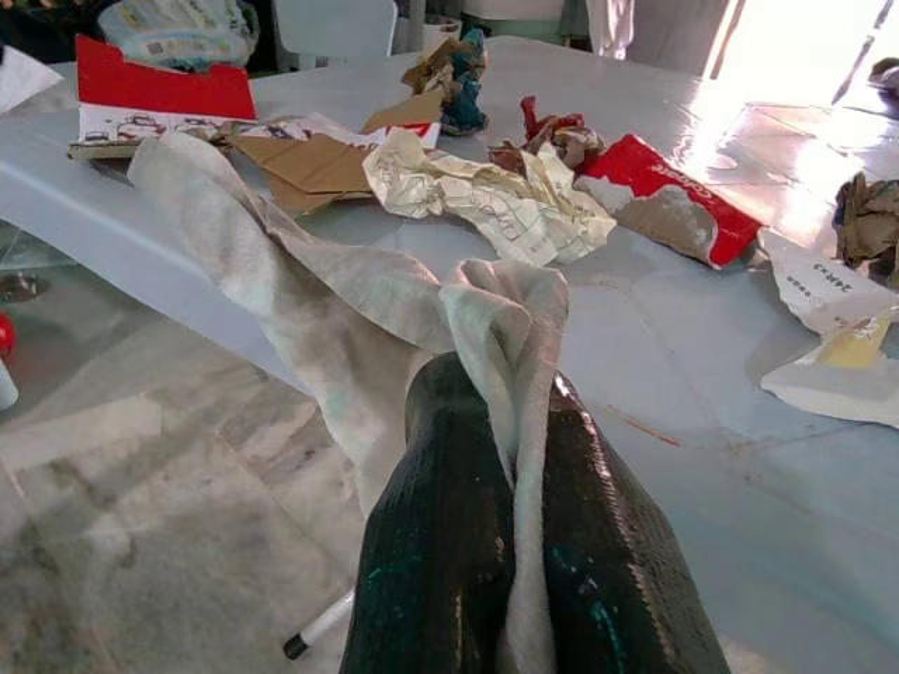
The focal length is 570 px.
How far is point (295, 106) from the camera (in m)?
0.47
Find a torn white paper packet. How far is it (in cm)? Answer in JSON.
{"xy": [535, 218], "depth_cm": 26.9}
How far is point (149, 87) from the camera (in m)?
0.40
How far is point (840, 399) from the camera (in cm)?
23.3
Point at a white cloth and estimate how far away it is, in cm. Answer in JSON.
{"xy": [291, 284], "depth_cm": 13.2}
